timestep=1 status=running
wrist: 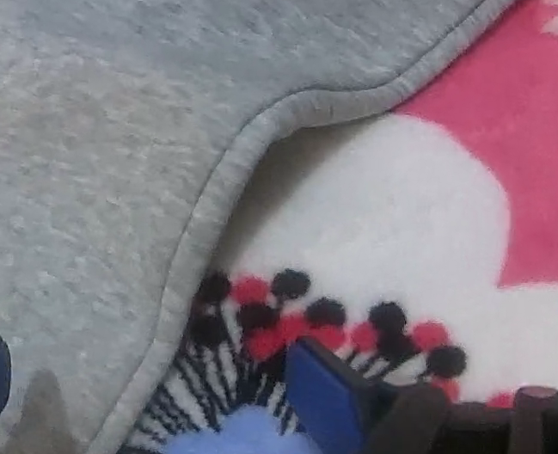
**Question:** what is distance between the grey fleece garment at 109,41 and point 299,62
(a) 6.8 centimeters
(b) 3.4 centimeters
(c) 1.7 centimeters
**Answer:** a

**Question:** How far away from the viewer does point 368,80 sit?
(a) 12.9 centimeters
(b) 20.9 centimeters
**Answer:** b

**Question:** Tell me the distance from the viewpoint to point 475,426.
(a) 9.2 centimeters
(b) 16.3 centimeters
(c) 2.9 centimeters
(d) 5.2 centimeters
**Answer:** a

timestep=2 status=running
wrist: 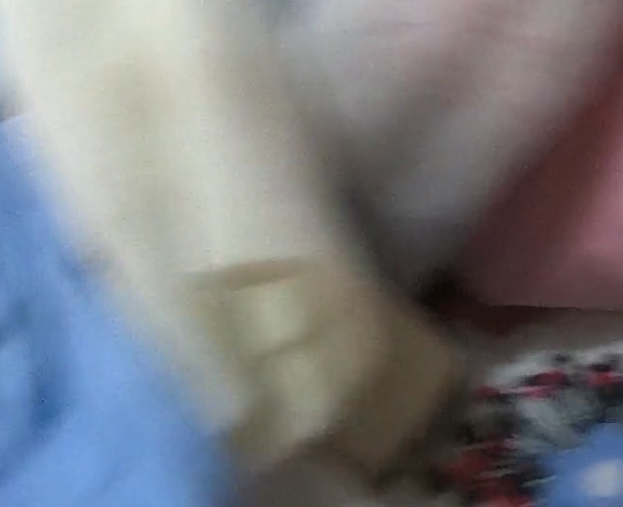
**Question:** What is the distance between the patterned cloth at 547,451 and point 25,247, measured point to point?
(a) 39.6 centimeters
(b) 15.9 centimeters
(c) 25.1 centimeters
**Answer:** b

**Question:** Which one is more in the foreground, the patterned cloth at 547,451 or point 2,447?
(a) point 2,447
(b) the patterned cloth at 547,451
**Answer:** a

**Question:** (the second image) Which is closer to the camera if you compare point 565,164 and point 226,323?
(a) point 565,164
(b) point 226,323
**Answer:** b

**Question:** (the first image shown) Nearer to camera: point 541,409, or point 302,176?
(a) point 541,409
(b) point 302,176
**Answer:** a

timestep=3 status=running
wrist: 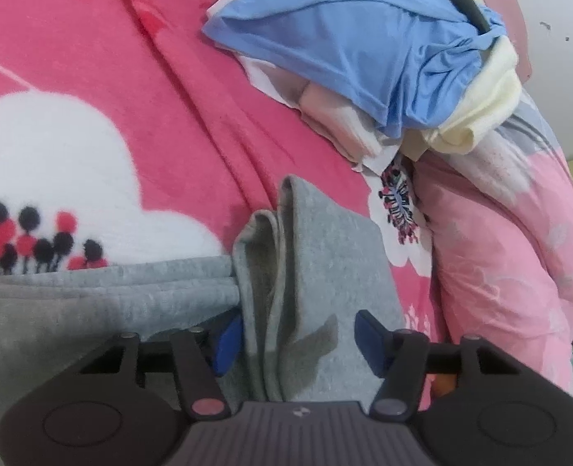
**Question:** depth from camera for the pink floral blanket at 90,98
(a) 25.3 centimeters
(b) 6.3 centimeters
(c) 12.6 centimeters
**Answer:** c

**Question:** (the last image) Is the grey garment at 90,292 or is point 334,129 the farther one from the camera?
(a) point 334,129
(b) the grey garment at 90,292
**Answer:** a

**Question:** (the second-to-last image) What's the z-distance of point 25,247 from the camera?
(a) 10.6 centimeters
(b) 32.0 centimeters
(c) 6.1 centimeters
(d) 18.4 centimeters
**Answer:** d

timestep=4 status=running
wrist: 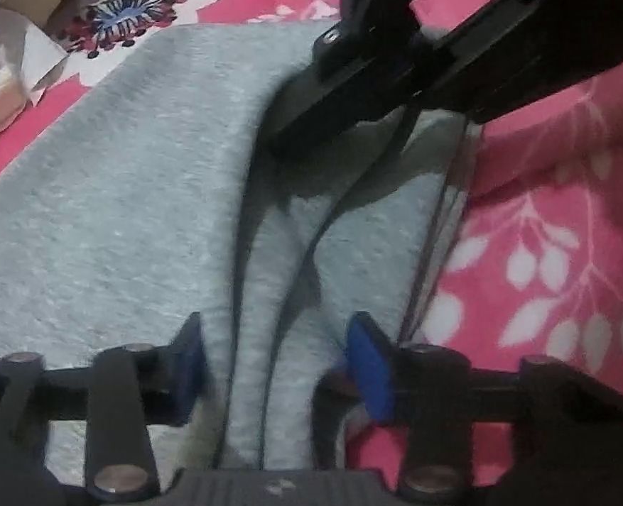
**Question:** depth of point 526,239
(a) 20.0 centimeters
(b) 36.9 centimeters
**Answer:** a

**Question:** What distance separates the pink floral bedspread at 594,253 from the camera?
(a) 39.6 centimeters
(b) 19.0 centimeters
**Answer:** b

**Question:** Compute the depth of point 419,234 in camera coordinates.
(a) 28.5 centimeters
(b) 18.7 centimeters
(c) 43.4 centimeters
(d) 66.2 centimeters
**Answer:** b

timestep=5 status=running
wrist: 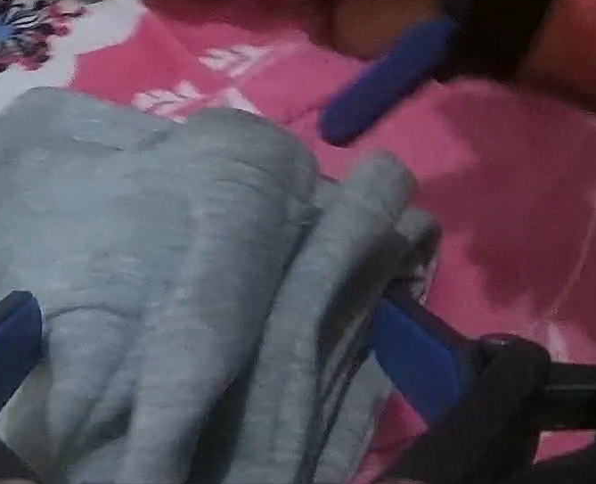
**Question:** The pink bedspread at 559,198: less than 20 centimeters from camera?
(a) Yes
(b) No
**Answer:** b

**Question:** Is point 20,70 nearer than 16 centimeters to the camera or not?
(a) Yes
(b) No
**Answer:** b

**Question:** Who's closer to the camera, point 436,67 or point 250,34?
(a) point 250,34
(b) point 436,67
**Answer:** b

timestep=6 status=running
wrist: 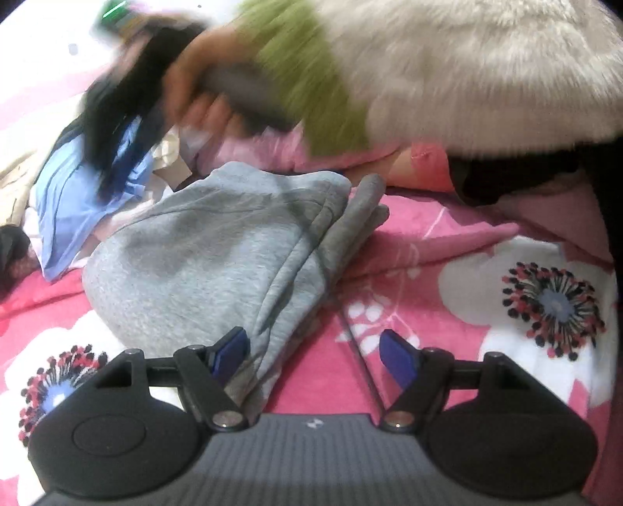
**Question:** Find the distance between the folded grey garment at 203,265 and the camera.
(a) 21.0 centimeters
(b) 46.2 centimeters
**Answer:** a

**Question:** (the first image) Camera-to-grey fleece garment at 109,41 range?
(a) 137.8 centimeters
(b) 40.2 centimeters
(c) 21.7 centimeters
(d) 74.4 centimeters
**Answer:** c

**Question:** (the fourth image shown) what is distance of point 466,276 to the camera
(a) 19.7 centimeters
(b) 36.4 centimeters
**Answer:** a

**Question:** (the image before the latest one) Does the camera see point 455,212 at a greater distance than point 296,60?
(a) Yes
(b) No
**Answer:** b

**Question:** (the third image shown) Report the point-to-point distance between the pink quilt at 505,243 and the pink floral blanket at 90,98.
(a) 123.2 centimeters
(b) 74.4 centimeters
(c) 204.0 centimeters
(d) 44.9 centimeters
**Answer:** d

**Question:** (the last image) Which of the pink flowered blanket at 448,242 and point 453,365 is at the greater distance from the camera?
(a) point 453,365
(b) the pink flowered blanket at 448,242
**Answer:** b

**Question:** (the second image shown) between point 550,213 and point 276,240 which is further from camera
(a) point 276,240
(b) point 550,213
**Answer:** b

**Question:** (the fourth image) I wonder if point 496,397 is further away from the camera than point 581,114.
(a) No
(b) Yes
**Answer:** a

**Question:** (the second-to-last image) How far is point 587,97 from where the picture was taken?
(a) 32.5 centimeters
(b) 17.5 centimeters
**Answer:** a

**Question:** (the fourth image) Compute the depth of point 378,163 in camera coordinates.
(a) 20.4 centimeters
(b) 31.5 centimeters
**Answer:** a

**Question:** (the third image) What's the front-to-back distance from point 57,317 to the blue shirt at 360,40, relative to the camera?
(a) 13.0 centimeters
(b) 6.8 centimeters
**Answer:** a

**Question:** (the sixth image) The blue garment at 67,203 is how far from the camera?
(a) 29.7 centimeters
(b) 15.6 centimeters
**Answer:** a

